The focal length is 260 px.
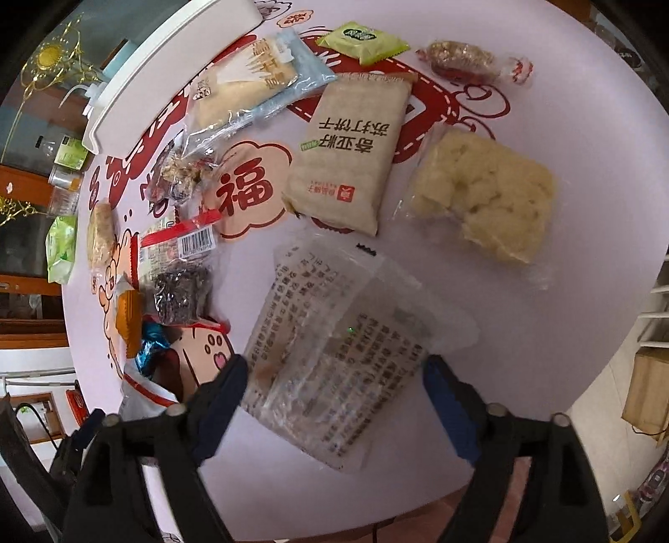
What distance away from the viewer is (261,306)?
0.164 metres

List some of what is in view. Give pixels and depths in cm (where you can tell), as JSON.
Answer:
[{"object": "pink cartoon-printed cloth", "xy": [522, 292], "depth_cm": 11.8}, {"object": "gold wire ornament", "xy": [54, 58]}]

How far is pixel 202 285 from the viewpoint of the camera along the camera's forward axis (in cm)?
16.7

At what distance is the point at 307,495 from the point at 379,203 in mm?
213

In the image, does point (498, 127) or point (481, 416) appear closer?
point (481, 416)

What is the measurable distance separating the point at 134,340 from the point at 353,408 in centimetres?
17.1

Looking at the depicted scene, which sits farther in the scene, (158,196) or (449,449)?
(158,196)

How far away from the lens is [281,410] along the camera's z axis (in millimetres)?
112

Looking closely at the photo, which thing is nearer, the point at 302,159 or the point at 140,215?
the point at 302,159

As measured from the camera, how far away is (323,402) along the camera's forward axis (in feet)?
0.343

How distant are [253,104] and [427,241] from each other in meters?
0.175

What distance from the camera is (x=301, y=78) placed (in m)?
0.149

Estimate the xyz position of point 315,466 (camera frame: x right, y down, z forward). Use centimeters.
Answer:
(-1.4, 12.6, 14.7)

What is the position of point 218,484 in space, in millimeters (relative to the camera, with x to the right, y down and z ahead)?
(-115, 194, 174)

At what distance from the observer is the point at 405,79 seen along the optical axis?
131 millimetres

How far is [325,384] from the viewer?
0.339ft

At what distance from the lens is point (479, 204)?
10.2 centimetres

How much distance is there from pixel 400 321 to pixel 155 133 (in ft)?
1.242
